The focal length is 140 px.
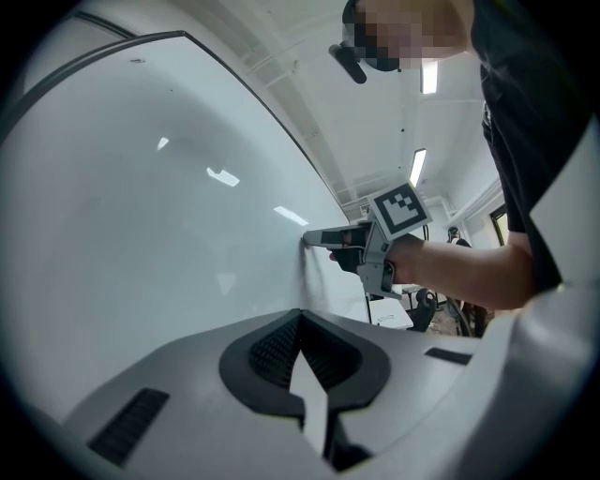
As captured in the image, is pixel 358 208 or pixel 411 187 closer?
pixel 411 187

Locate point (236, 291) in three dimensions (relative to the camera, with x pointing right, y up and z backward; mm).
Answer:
(-61, -50, -127)

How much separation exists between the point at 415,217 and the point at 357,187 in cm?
355.1

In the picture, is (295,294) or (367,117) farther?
(367,117)

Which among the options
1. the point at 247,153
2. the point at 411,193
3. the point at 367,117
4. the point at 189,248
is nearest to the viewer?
the point at 189,248

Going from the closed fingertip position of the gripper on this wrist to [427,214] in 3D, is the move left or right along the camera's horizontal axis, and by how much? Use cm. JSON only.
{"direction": "right", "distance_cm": 15.8}

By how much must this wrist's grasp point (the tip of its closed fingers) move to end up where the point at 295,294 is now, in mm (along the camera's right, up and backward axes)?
(-13, -33, -102)

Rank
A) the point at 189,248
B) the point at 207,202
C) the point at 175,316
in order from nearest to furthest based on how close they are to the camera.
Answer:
the point at 175,316, the point at 189,248, the point at 207,202

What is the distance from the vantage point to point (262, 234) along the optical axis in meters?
0.181

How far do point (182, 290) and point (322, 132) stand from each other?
2.630 meters

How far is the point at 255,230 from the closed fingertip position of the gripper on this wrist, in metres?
0.110

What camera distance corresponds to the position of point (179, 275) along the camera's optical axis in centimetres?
8.6

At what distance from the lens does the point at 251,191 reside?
7.14 inches

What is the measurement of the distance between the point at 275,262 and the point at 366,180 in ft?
11.665

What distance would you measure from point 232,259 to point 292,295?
11.2 centimetres

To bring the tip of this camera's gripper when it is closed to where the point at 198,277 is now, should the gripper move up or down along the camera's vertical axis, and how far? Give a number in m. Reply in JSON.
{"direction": "up", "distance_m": 0.022}

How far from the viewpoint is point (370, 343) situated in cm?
6.1

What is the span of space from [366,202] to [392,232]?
3827mm

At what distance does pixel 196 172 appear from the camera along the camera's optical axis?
0.373 feet

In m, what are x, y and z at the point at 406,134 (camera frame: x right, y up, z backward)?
(1.997, 1.965, -1.887)

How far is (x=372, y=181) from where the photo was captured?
10.004 feet

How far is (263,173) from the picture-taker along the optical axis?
8.52 inches

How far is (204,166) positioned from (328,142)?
2643mm

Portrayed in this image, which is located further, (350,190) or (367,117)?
(350,190)

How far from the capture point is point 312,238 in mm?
244

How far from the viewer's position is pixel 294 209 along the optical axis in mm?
282

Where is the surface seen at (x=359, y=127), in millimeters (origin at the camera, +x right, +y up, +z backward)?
(1000, 1872, -1870)
